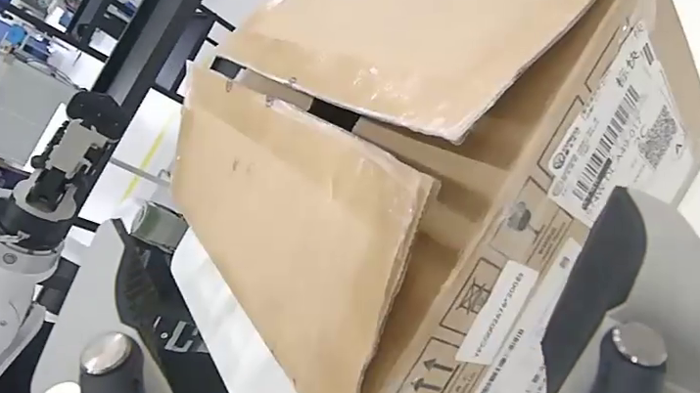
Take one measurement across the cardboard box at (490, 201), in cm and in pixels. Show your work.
True span ≈ 32.3 cm
Endpoints: (190, 222), (683, 189)
Span in pixels = √((683 - 190)² + (222 - 189)²) = 494 px
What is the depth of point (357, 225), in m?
0.198
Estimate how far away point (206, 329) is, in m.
0.585
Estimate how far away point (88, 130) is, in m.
0.474
